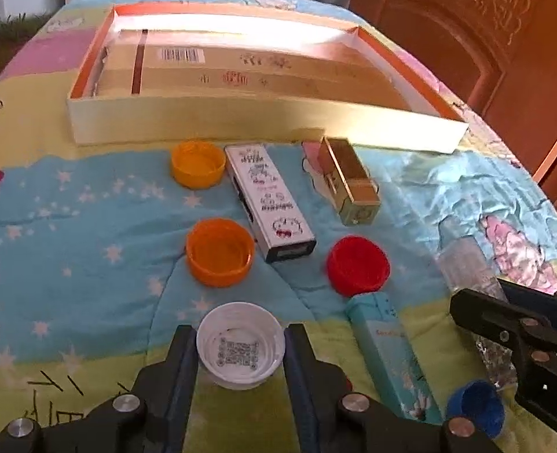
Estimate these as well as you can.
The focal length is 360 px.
How far does the camera sit from the spot at (234, 397) (m)?
It's 0.122 m away.
How far does the camera sit from the spot at (454, 16) (m)?
It's 0.638 m away.
How far does the camera sit from the spot at (101, 327) (m)?
It's 0.125 m away.
How far does the camera sit from the spot at (330, 66) (m)?
It's 0.333 m away.
How far does the camera sit from the spot at (410, 168) (m)?
It's 0.247 m away.
How far does the camera sit from the spot at (458, 335) (m)?
It's 0.162 m away.
